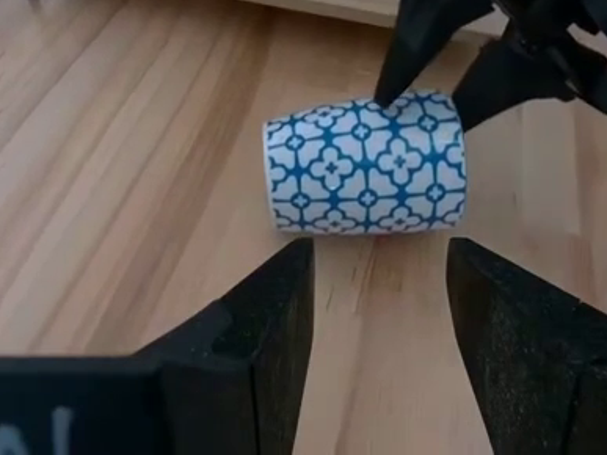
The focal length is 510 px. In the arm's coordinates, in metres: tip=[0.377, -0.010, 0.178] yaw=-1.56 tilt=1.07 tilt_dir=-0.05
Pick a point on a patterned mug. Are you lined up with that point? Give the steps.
Patterned mug: pixel (364, 162)
Spot straight below the gripper: below the picture
Offset right in the picture ≈ 0.012 m
Offset up in the picture ≈ 0.123 m
Picture right, in the arm's axes = (cos(yaw), sin(yaw)) = (cos(-1.56), sin(-1.56)) = (0.011, -1.000)
Picture up, in the arm's axes = (-sin(yaw), cos(yaw)) = (1.000, 0.011)
Move = offset right × picture right + offset up × picture up = 0.012 × (0.011, -1.000) + 0.123 × (1.000, 0.011) = (0.123, -0.011) m
Goal = tip + move = (0.377, -0.010) + (0.123, -0.011) = (0.500, -0.021) m
Length of the move = √(0.123² + (-0.011)²) = 0.123 m
Lined up (within 0.02 m)? 0.123 ≥ 0.02, so no
